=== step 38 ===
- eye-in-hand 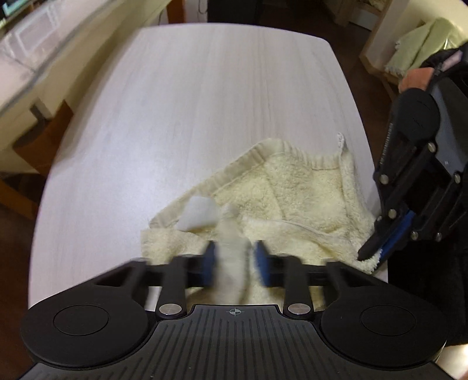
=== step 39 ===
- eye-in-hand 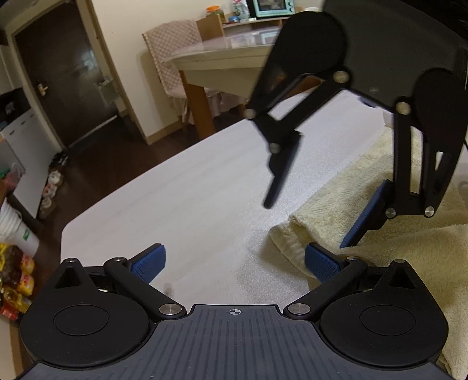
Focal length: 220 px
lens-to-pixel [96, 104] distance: 94 inches
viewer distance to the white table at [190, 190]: 9 inches
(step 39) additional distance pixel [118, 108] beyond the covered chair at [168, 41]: 47 inches
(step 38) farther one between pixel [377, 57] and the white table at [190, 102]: Pixel [377, 57]
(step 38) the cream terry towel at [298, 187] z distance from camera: 7 inches
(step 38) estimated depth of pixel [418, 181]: 4 inches
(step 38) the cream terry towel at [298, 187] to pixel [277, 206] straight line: 1 inch
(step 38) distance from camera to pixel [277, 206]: 7 inches
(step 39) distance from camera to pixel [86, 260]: 8 inches
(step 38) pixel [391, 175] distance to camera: 5 inches
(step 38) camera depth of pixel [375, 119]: 46 inches
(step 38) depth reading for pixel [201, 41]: 11 inches
